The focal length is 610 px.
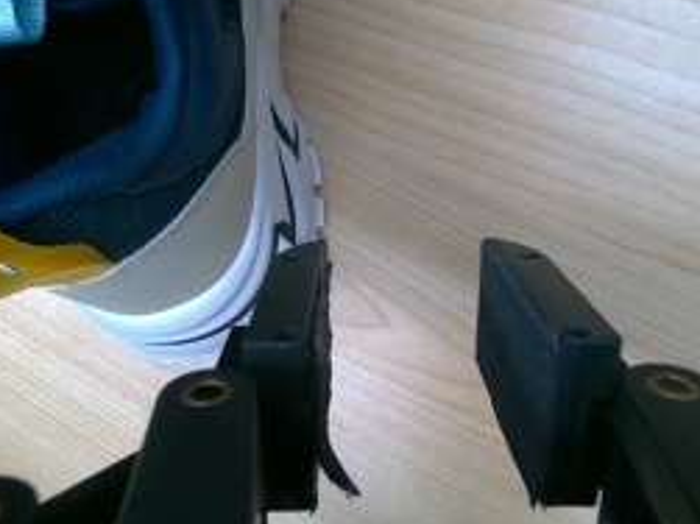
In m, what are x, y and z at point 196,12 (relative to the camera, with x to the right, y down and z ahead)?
(-0.033, -0.054, 0.129)

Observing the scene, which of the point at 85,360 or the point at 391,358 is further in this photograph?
the point at 85,360

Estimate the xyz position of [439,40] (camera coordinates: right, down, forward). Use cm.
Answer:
(2.9, -7.2, 19.4)

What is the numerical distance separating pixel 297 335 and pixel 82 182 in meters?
0.055

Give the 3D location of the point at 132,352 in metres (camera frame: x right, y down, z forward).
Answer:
(-0.076, 0.032, 0.214)

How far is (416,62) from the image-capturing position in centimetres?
19.5

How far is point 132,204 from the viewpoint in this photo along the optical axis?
120 millimetres

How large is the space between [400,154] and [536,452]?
0.132 m

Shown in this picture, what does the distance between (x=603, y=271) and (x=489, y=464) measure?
0.069 metres

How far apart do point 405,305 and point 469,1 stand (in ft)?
0.328

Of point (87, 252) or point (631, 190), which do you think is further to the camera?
point (631, 190)

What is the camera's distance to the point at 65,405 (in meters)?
0.219

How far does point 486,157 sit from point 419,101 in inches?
1.11

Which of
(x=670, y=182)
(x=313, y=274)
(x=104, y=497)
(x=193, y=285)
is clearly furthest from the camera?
(x=670, y=182)

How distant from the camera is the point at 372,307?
197 mm

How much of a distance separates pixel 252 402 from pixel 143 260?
0.250 feet

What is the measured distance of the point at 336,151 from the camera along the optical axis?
200 mm

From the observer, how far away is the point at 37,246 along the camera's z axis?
11.0 centimetres

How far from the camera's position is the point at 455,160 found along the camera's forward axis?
192 millimetres

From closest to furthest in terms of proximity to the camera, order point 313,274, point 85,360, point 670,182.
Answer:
point 313,274, point 670,182, point 85,360

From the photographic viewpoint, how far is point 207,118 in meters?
0.133

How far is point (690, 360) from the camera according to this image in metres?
0.178

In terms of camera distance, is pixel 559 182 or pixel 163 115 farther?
pixel 559 182
